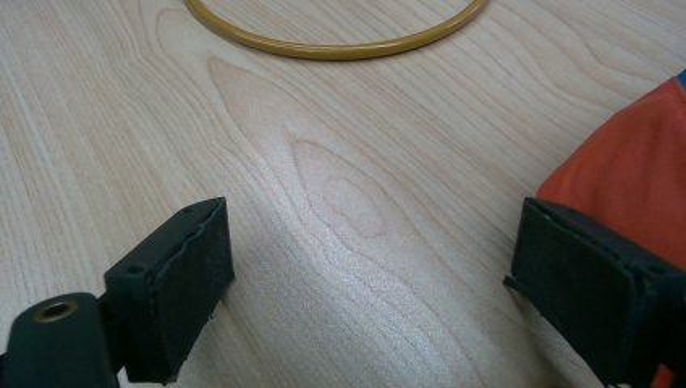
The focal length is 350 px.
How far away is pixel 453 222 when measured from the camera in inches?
4.28

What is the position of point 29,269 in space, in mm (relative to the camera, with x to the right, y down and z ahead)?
(-91, 22, 102)

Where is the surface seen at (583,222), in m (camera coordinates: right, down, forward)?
(0.050, 0.006, 0.072)

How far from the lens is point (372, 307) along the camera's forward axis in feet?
0.316

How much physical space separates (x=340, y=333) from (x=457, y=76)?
4.17 inches

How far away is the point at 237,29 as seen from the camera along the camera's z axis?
0.147 m

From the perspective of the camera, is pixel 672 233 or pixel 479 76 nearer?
pixel 672 233

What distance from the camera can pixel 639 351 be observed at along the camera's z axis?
0.058 metres

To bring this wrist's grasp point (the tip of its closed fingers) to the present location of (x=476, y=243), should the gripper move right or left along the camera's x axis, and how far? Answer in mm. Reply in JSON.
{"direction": "right", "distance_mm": 31}

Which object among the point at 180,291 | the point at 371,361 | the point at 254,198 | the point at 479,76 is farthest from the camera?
the point at 479,76

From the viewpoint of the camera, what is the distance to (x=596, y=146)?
0.091 m

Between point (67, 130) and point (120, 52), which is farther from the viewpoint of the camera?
point (120, 52)

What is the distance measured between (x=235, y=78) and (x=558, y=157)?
123 millimetres

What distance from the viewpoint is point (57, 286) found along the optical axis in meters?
0.099

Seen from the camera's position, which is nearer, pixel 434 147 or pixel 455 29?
pixel 434 147

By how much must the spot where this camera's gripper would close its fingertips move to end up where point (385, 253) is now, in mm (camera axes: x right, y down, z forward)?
(4, 11, -8)

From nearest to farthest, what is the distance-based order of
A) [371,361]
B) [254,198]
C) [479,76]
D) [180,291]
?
[180,291] < [371,361] < [254,198] < [479,76]

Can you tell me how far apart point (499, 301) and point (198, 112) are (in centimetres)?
11.9

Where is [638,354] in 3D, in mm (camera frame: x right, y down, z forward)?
(49, 27, 58)

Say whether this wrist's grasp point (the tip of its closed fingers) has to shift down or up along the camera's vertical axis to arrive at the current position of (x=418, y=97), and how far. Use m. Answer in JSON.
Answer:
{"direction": "up", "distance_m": 0.043}

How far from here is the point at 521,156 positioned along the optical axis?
0.121 meters

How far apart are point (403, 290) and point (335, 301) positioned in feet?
0.063

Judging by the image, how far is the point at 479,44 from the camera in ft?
0.486

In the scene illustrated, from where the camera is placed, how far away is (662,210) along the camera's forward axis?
0.256 feet

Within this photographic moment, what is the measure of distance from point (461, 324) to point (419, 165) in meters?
0.051

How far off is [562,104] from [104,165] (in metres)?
0.167

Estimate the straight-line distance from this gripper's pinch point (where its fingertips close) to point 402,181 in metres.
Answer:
0.015
